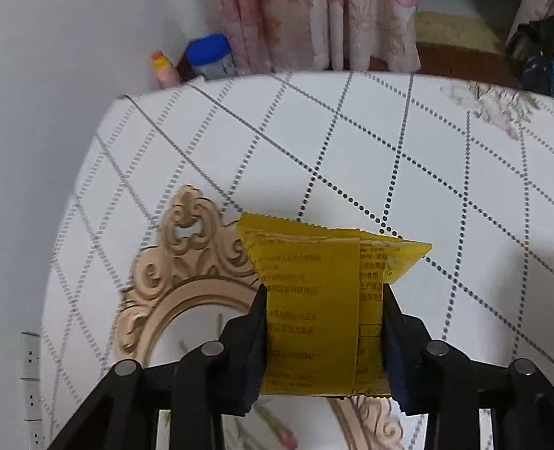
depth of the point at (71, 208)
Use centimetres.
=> Somewhere near 26 cm.
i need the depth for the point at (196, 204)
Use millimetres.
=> 228 mm or so.
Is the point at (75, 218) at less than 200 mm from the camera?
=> No
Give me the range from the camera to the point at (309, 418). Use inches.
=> Close to 6 in.
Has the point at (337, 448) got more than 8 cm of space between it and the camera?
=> Yes
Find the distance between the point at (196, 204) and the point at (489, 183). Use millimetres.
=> It's about 229 mm.
